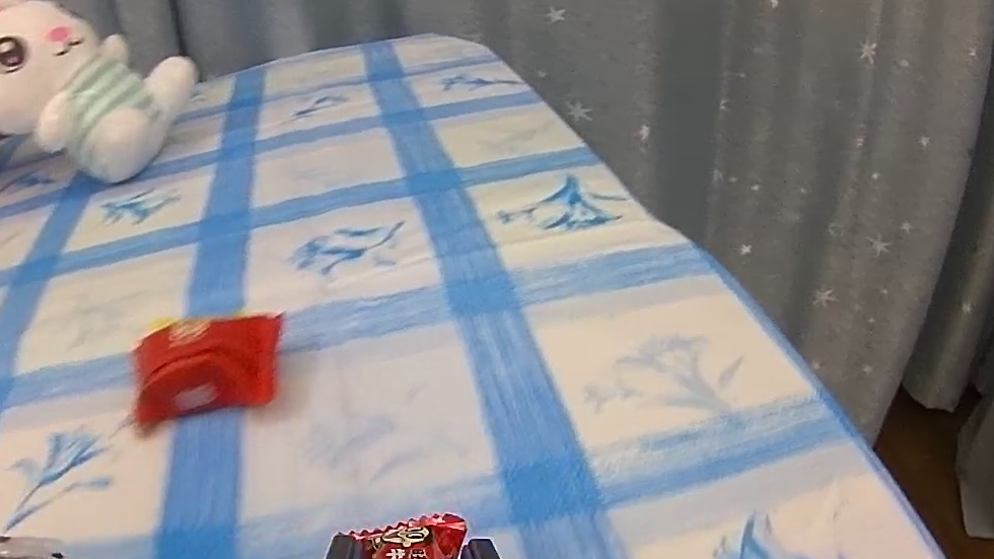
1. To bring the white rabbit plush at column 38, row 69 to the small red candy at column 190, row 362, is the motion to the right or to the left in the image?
Right.
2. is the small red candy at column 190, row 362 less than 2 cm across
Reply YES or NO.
NO.
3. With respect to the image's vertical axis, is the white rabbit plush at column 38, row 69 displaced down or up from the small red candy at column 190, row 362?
Up.
